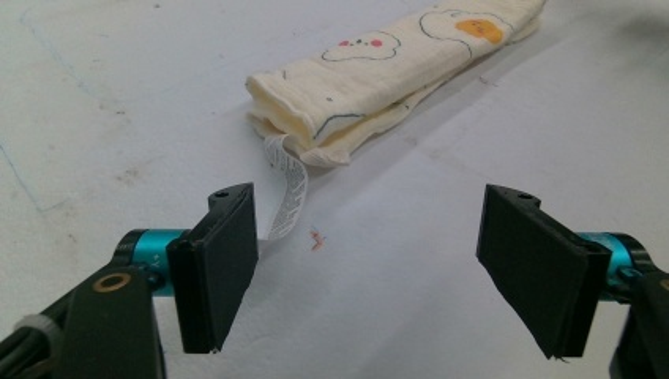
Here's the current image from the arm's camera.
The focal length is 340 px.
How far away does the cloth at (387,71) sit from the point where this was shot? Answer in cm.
21

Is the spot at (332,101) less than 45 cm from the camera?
Yes.

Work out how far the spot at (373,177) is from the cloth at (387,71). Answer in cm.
7

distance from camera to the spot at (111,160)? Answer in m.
0.19

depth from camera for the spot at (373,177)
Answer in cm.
20

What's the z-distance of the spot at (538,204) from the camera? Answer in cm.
9

